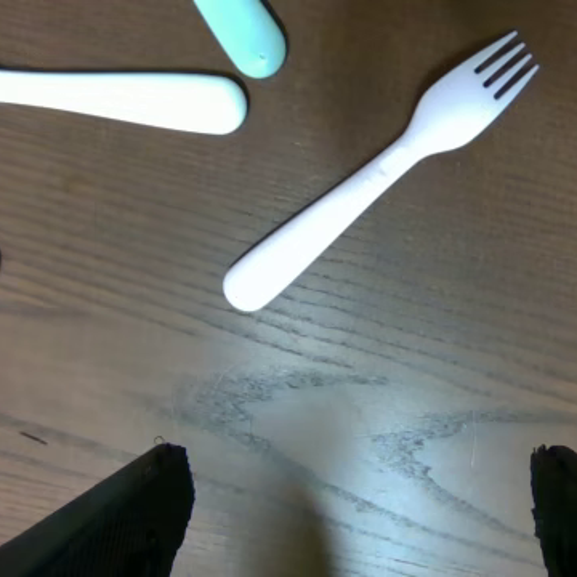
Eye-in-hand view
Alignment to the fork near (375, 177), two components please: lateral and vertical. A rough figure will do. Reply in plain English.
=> I'd say 0.01 meters right and 0.02 meters up.
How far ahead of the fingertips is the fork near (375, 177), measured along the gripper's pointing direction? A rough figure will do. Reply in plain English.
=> It's 0.14 meters.
